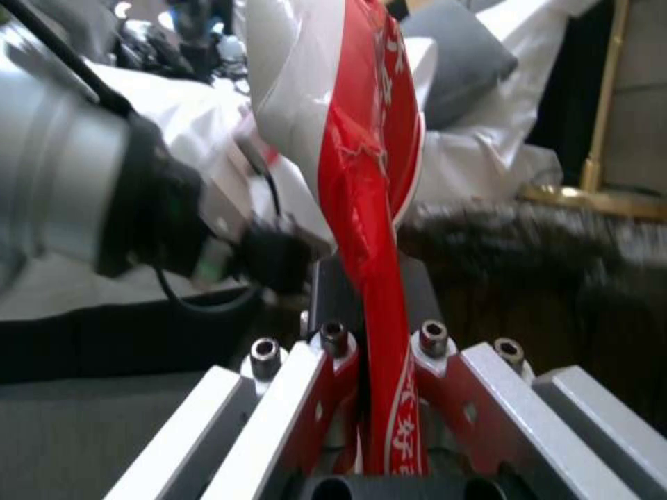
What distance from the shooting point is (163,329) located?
0.515 m

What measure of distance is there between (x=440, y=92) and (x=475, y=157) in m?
0.114

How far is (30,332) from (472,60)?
2.528 ft

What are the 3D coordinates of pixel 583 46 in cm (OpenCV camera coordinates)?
(51.2, -31.5, 68.9)

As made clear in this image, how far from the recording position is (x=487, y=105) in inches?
25.57

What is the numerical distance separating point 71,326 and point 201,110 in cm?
29.6

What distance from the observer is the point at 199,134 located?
1.493 ft

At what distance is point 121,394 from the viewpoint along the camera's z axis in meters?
0.512

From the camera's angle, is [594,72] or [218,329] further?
[594,72]

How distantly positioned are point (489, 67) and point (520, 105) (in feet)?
0.360

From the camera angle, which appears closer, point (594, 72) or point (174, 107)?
point (174, 107)

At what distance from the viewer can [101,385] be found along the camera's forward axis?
0.510 m

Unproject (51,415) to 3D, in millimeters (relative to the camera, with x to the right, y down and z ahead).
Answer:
(-407, 178, 483)

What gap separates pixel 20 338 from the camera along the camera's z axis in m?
0.467

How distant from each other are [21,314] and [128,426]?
18.5 cm

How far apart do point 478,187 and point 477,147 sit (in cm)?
5.6

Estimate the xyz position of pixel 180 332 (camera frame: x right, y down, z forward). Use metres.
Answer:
(-0.238, 0.095, 0.524)

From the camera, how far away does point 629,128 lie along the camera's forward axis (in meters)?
0.656

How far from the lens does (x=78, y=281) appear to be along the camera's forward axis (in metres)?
0.441

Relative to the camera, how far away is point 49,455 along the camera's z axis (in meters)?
0.493
